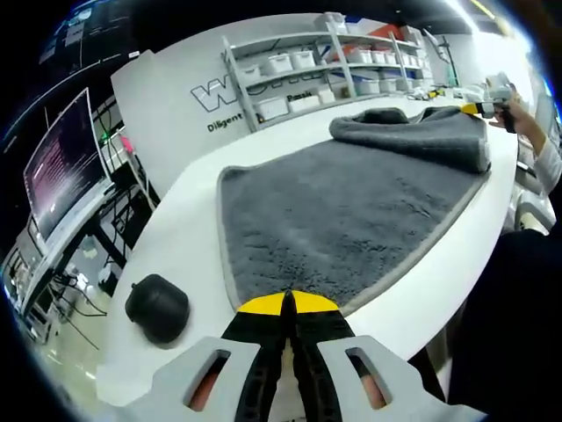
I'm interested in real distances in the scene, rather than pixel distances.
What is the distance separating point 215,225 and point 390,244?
0.210 m

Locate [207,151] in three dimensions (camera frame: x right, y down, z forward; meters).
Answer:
(-1.119, -0.861, 2.467)

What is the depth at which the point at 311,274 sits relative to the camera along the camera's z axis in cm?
12.8

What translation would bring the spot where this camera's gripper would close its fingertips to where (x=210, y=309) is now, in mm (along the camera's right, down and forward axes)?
(-58, 30, 4)

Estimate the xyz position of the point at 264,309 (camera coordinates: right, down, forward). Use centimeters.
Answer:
(-1.0, 5.1, 8.6)

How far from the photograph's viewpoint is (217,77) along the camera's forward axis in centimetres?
205.2

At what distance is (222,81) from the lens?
210.6cm

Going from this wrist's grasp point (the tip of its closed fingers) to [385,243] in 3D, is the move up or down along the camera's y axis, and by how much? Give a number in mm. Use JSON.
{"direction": "up", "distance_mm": 25}

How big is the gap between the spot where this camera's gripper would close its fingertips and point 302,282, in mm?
15

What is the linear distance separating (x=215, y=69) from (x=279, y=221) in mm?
2887

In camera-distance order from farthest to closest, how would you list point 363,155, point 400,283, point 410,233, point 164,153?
1. point 164,153
2. point 363,155
3. point 410,233
4. point 400,283

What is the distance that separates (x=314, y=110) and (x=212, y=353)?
2756 millimetres

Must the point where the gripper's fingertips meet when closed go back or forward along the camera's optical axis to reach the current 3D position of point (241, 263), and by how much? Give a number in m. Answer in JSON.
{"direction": "forward", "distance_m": 0.035}

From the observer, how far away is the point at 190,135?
226.3 cm

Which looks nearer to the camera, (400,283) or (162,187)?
(400,283)

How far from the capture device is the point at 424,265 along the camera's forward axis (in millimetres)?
101

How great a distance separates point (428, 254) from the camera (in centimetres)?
10.6

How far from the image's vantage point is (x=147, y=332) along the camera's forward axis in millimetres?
102

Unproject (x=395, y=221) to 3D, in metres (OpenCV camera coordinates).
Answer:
(0.096, 0.009, 0.140)

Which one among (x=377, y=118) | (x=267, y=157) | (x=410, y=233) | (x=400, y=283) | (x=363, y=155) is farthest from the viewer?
(x=267, y=157)

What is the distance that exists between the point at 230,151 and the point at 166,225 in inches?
20.52

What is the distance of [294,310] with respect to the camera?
88 millimetres

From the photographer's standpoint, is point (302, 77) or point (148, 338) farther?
point (302, 77)

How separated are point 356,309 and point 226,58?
292.0 cm

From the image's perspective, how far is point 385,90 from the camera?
7.959 feet

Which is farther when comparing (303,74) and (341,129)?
(303,74)

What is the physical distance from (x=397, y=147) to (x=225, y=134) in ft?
8.708
